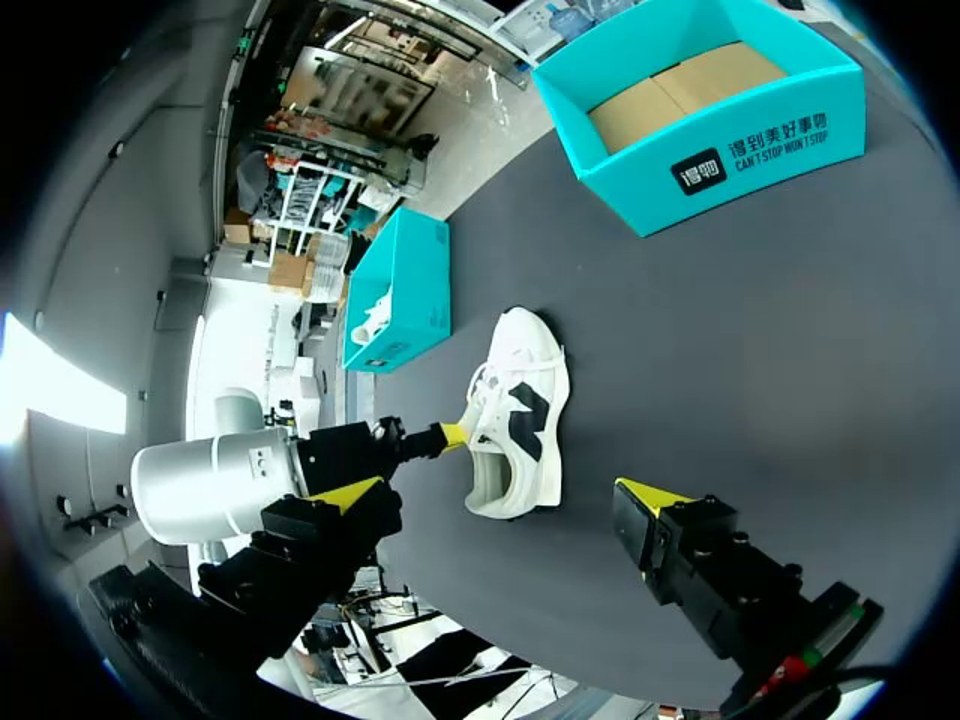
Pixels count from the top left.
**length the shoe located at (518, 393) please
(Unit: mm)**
Probably 280 mm.

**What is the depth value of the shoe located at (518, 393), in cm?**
39.4 cm, roughly.

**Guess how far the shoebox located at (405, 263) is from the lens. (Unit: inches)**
Somewhere near 23.7 in.

